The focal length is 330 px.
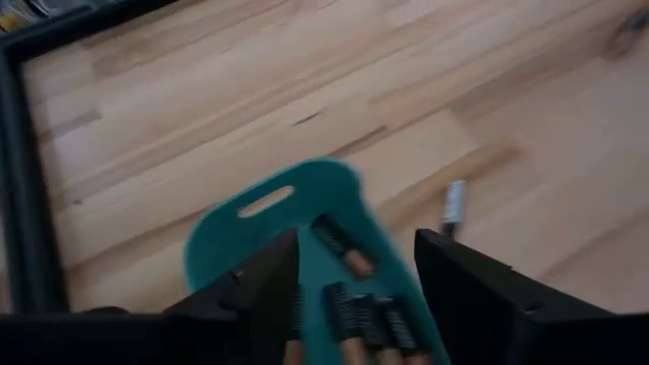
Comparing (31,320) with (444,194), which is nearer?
(31,320)

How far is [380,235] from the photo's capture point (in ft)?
0.621

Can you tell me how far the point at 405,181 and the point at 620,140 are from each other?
164mm

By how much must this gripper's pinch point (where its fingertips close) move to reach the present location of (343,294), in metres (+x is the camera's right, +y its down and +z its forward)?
(0.000, 0.048, 0.091)

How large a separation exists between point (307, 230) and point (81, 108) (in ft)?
0.768

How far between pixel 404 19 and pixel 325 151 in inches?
6.21

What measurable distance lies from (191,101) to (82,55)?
0.134 meters

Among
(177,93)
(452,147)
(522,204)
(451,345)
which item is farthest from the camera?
(177,93)

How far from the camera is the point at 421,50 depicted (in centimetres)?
29.0

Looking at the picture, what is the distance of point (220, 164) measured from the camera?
25.5 centimetres

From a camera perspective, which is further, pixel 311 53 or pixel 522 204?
pixel 311 53

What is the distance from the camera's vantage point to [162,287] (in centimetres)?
21.9

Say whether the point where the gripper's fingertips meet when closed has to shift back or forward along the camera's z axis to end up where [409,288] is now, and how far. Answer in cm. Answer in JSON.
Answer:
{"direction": "forward", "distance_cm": 7.5}

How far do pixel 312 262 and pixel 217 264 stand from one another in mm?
61

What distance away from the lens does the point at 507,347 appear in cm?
6.2

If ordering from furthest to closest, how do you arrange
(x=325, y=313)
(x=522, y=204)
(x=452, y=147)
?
(x=452, y=147), (x=522, y=204), (x=325, y=313)

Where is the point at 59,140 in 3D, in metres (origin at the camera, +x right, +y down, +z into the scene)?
(-0.226, -0.038, 0.275)

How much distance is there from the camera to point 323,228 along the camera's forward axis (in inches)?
8.53

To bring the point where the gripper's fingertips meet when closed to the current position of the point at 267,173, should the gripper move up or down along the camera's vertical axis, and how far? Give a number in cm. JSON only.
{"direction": "up", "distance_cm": 2.8}

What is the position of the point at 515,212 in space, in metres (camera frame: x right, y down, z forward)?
(0.130, 0.019, 0.225)

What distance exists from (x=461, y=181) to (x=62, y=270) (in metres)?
0.287

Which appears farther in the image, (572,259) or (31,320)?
(572,259)

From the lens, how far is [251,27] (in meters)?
0.314

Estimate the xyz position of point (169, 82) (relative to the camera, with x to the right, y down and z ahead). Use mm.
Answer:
(-140, -92, 293)

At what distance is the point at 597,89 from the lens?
0.261 metres

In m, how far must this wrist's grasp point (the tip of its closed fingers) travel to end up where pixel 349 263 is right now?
0.103

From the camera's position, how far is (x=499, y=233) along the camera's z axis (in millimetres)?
219
